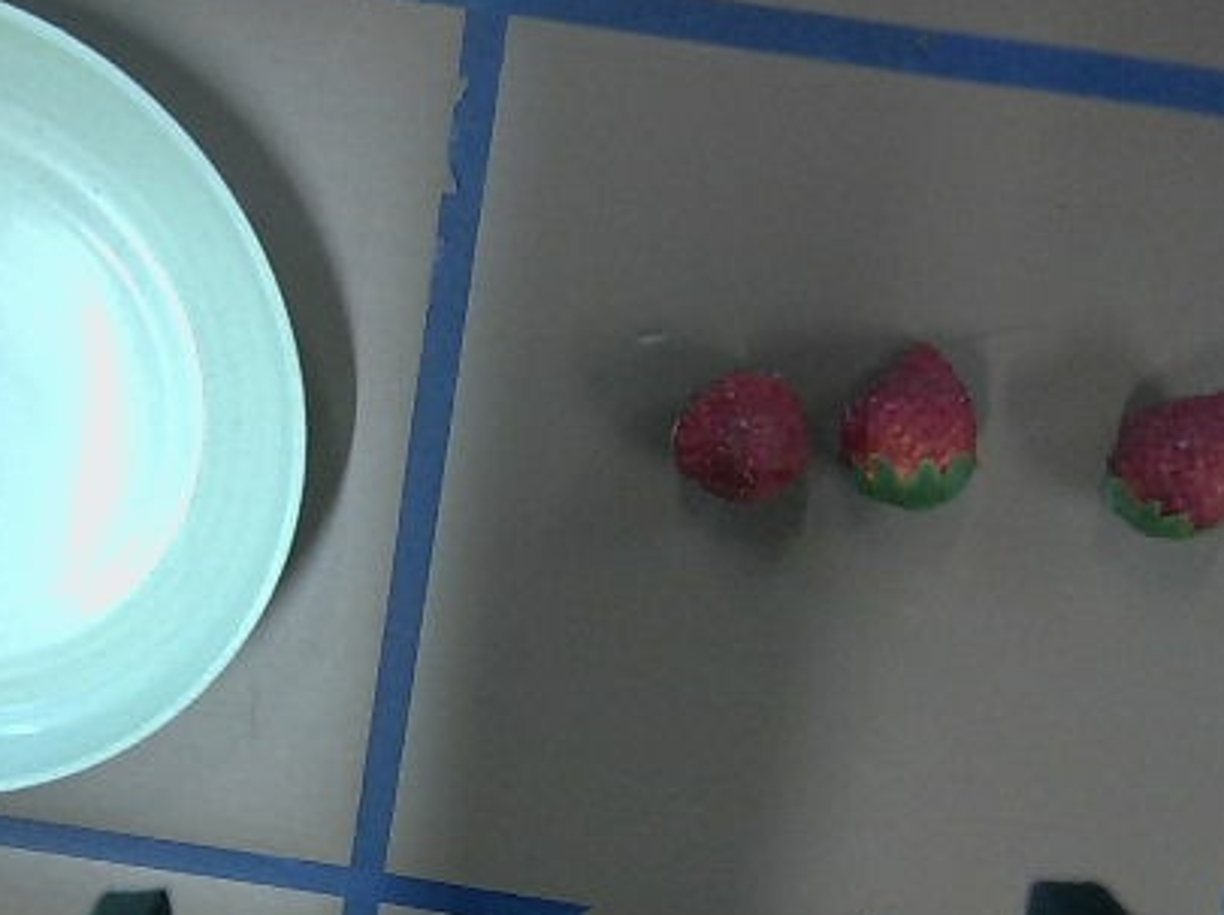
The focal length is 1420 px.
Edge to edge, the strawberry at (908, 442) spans 1.3 inches.
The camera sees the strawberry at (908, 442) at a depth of 12.7 inches.
